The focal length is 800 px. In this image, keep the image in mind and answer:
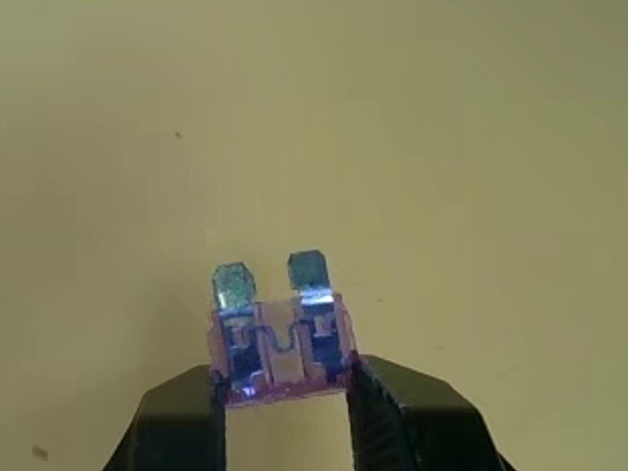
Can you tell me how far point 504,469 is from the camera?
0.232 ft

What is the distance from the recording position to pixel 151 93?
0.142m

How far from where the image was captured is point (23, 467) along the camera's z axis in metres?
0.112

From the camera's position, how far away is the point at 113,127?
0.139 meters

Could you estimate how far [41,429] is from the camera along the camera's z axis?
11.5 centimetres

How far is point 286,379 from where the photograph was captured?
0.322 feet

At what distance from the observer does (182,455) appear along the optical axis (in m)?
0.070

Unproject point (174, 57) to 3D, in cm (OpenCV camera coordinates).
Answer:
(-2.6, -3.2, 14.5)

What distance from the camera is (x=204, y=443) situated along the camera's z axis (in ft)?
0.235

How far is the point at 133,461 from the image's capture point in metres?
0.069
